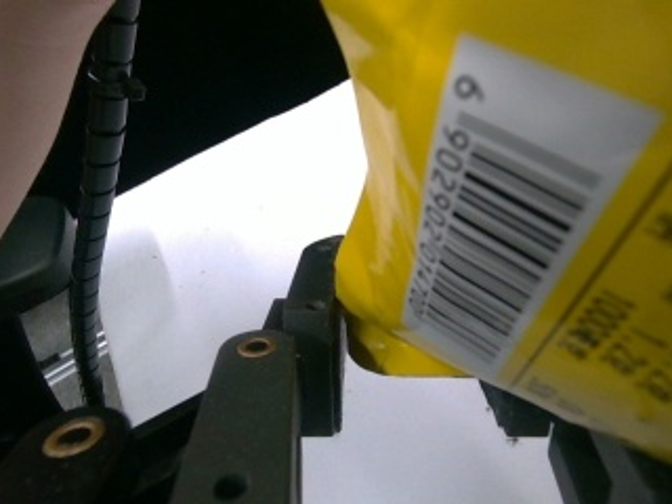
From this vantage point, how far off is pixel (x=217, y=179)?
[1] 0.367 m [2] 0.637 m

1

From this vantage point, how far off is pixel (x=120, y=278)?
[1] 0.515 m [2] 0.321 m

2

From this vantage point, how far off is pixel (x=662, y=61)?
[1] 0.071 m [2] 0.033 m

2

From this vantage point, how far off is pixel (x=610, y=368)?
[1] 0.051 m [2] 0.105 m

1

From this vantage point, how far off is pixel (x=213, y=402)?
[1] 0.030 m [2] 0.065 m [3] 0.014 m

2

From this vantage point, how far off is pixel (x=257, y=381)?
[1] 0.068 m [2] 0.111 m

1

